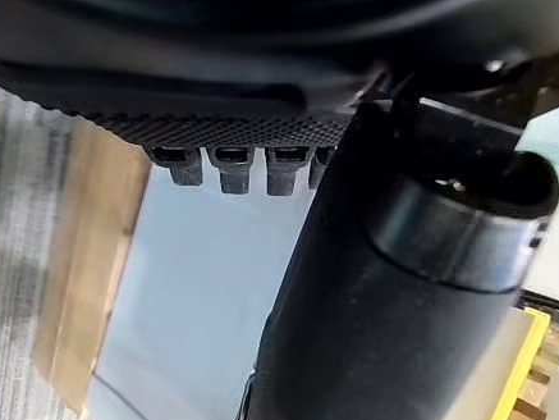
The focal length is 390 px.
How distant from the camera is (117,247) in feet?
1.70

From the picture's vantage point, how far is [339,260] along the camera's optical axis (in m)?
0.07

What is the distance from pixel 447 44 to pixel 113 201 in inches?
21.38

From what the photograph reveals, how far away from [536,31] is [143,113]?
2.42 inches

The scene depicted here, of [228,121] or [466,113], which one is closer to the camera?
[466,113]

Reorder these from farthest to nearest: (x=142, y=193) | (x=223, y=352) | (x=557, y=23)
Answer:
(x=142, y=193) > (x=223, y=352) > (x=557, y=23)

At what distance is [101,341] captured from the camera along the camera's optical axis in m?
0.52

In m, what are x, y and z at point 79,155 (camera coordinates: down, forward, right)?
(-0.080, 0.575, -0.298)

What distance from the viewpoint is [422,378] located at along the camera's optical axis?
7.0cm

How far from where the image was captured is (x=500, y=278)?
0.06 metres

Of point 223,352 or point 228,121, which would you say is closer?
point 228,121

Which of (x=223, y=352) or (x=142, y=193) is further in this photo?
(x=142, y=193)

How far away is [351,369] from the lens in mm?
71

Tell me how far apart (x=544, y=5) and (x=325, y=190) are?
37 millimetres

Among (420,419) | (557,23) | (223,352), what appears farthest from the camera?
(223,352)

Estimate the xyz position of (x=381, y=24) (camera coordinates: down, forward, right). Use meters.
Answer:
(-0.023, 0.049, 0.013)

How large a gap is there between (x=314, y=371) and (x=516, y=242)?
0.136ft

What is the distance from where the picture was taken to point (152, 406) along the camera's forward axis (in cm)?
43.0

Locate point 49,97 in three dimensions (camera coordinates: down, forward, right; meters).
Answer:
(-0.018, 0.063, -0.038)

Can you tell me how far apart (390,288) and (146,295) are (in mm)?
460

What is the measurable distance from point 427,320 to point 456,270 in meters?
0.01

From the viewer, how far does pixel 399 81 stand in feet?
0.19

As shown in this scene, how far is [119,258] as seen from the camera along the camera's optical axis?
0.52m
